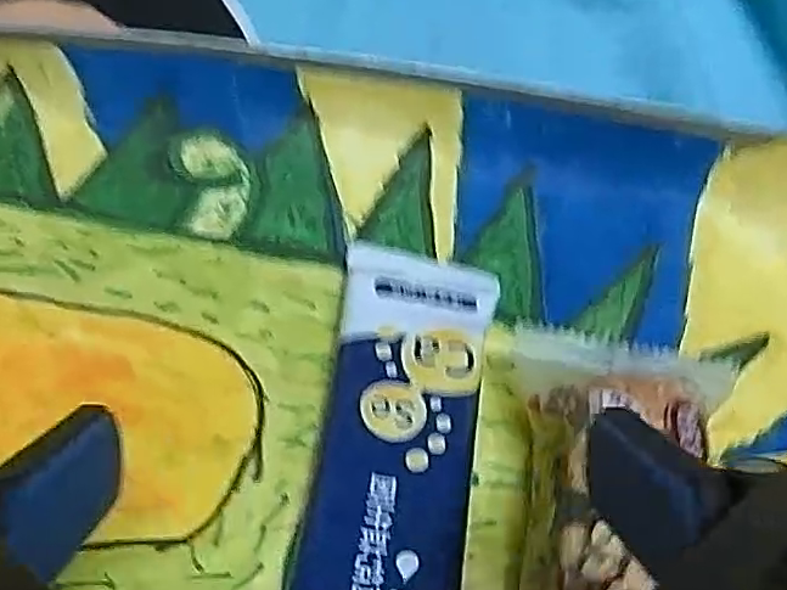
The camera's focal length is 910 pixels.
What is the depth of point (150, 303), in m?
0.249
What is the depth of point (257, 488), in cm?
21.3
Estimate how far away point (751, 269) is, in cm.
29.5
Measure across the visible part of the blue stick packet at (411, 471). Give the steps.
Real span ≈ 3.7 cm
Opposite edges: (320, 454), (469, 482)
Span in the image = sqrt((469 - 320)^2 + (482 - 454)^2) = 152 px
